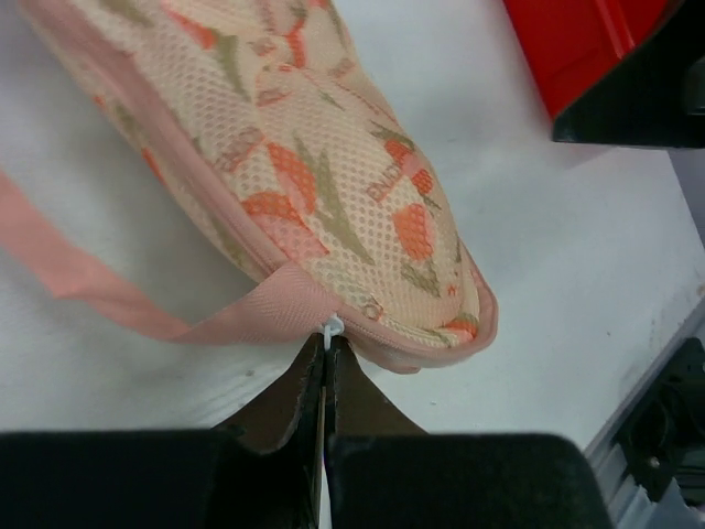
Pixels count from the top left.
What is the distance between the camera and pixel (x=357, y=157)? I'd say 146 mm.
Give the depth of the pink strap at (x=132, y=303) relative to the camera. Around 185 mm.
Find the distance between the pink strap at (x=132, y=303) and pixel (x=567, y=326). Close to 334 mm.
